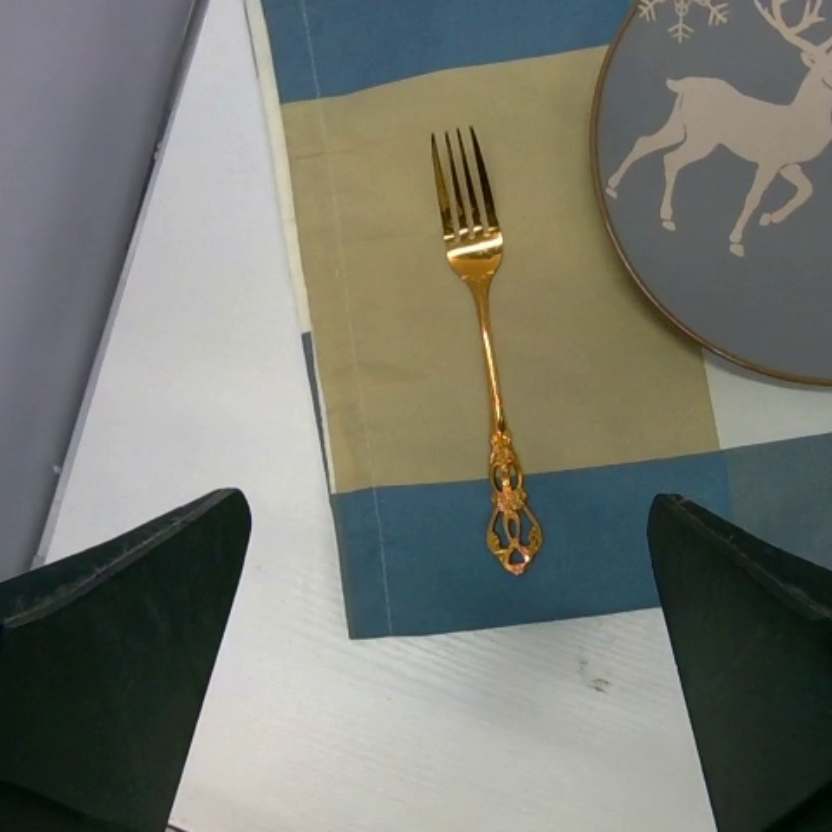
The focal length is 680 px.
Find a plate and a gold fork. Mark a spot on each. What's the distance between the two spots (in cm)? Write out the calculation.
Plate: pixel (813, 169), depth ≈ 29.8 cm
Gold fork: pixel (474, 241), depth ≈ 31.8 cm
Difference across the image ≈ 15.3 cm
Depth difference = 31.8 − 29.8 = 2.0 cm
Distance = √(difference across the image² + depth difference²) = √(15.3² + 2.0²) = 15.4 cm
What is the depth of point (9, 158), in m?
0.30
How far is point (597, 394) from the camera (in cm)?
30.9
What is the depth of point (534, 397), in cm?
31.3
